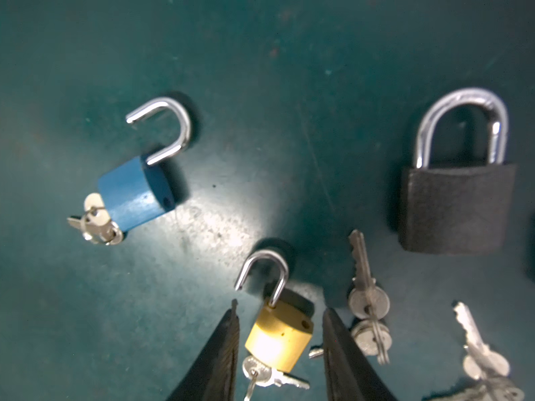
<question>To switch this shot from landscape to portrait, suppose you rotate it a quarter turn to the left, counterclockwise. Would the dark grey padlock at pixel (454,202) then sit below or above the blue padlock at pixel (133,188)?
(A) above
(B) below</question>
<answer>A</answer>
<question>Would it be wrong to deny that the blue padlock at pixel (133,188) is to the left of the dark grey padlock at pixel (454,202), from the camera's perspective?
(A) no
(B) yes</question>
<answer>B</answer>
